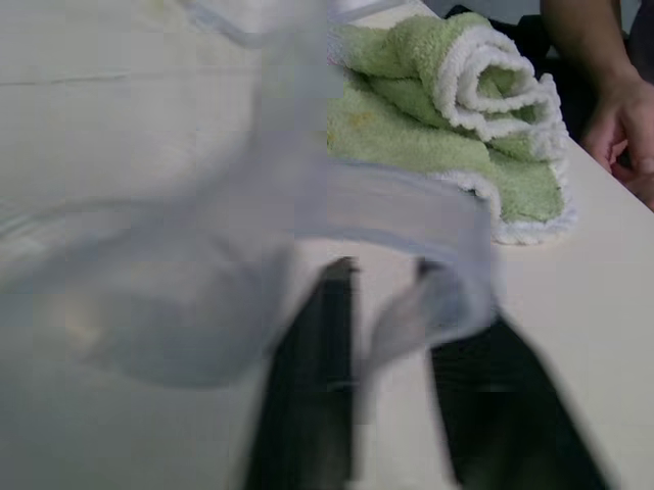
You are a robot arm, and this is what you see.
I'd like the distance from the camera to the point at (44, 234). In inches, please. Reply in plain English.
The depth of the point at (44, 234) is 5.8 inches.

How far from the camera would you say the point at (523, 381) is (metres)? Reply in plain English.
The point at (523, 381) is at a depth of 0.062 metres.

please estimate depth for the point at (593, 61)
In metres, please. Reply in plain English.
From the viewpoint of this photo, the point at (593, 61) is 0.449 metres away.

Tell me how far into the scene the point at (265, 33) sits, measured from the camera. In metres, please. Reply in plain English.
The estimated depth of the point at (265, 33) from the camera is 0.258 metres.

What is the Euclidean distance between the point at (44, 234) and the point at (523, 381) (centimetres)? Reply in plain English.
A straight line from the point at (44, 234) to the point at (523, 381) would be 16.1 centimetres long.

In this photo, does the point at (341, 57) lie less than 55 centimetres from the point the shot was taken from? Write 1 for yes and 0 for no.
1

